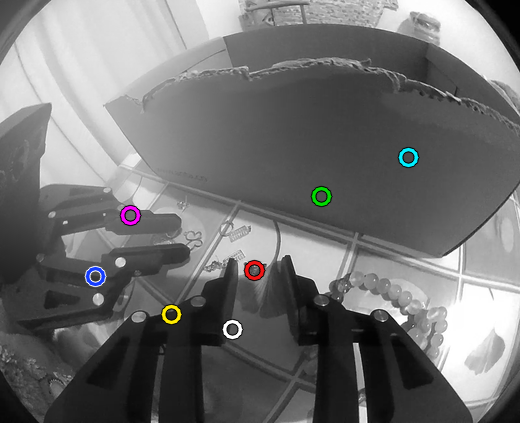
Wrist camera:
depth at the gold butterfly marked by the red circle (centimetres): 13
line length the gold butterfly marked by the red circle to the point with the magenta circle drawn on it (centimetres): 10
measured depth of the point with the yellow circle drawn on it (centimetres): 7
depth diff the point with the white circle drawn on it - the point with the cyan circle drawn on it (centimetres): 5
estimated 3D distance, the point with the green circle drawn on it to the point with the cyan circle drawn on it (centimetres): 6
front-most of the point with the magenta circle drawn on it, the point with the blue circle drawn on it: point with the blue circle drawn on it
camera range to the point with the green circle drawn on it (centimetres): 12
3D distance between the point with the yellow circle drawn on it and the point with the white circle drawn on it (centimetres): 6
